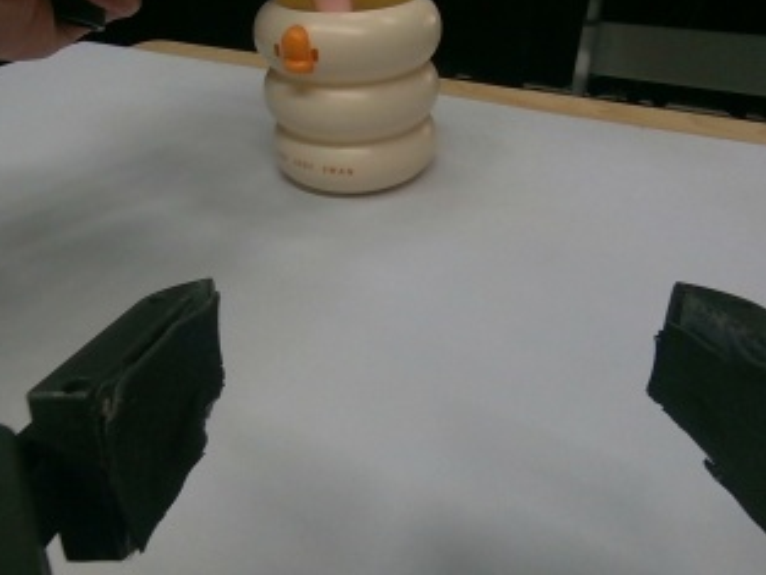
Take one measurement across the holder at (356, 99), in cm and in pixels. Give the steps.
Physical size ≈ 9.5 cm
Edge pixels: (265, 91), (436, 91)
Size in pixels = 436 − 265 = 171 px
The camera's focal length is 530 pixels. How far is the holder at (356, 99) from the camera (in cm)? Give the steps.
Distance from the camera = focal length × physical size ÷ size in pixels = 530 × 9.5 ÷ 171 = 29.4 cm
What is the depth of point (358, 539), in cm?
15.8
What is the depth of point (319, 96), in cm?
27.6
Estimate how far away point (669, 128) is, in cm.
41.1
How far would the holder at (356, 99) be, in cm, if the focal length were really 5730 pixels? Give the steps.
Distance from the camera = focal length × physical size ÷ size in pixels = 5730 × 9.5 ÷ 171 = 318.3 cm
